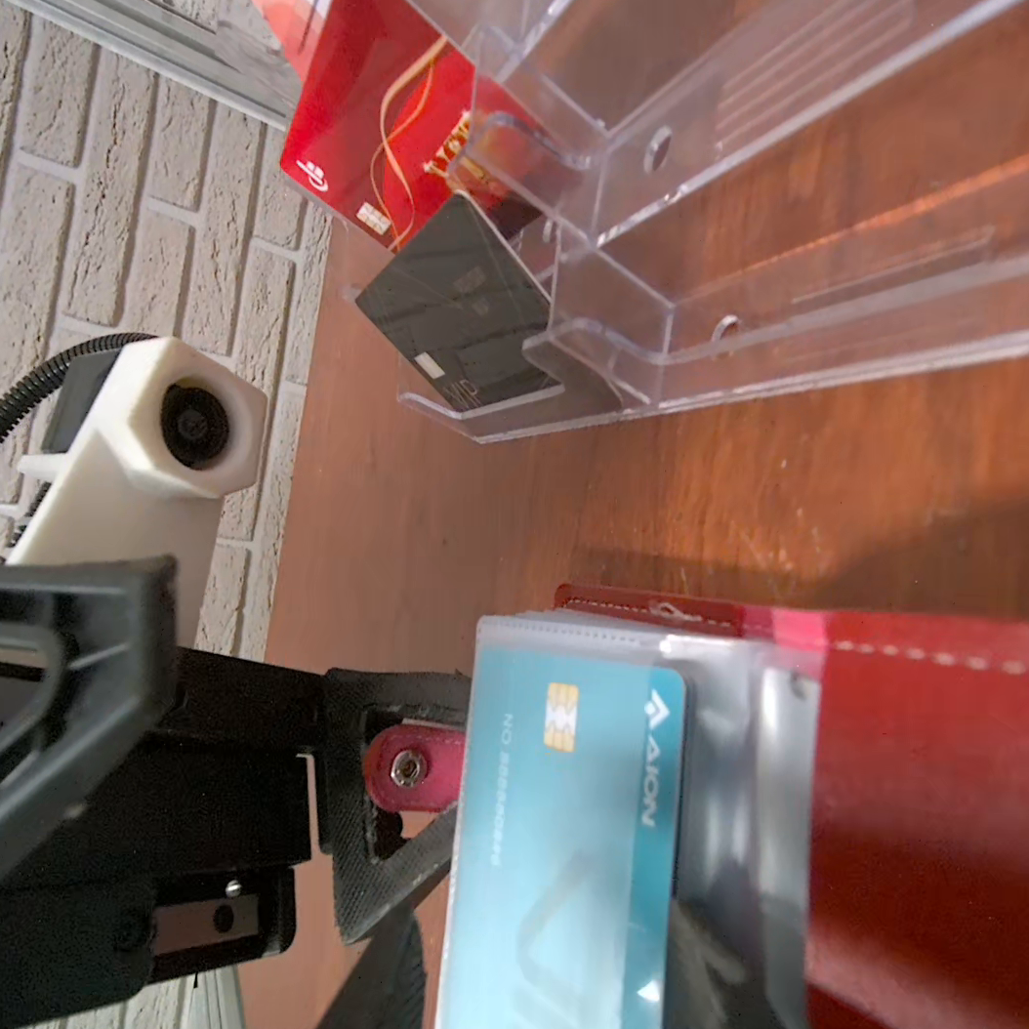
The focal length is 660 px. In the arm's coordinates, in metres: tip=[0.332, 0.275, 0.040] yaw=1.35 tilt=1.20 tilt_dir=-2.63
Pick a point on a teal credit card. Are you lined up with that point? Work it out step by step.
Teal credit card: pixel (553, 973)
Spot straight below the gripper: (612, 932)
Gap right in the image ≈ -0.012 m
Gap up in the image ≈ -0.007 m
Image right, in the arm's axes = (cos(yaw), sin(yaw)) = (cos(1.35), sin(1.35)) = (0.219, 0.976)
Image up, in the arm's axes = (-sin(yaw), cos(yaw)) = (-0.976, 0.219)
Move = gap right * image right + gap up * image up = -0.012 * (0.219, 0.976) + (-0.007) * (-0.976, 0.219) = (0.004, -0.013) m
Target = tip + move = (0.332, 0.275) + (0.004, -0.013) = (0.336, 0.262) m
Distance to move = sqrt(0.004^2 + (-0.013)^2) = 0.014 m
Lined up (within 0.02 m)? 0.014 < 0.02, so yes
